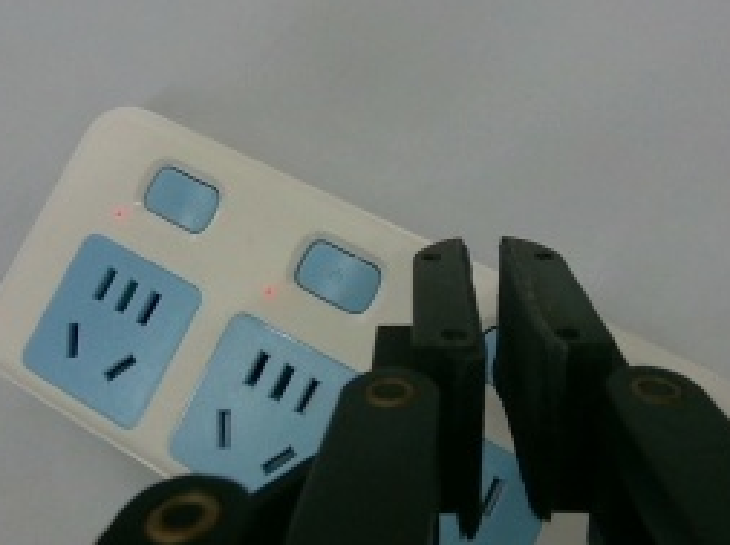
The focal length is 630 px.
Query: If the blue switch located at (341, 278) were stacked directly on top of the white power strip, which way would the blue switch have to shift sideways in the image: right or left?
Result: left
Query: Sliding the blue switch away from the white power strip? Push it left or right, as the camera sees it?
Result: right
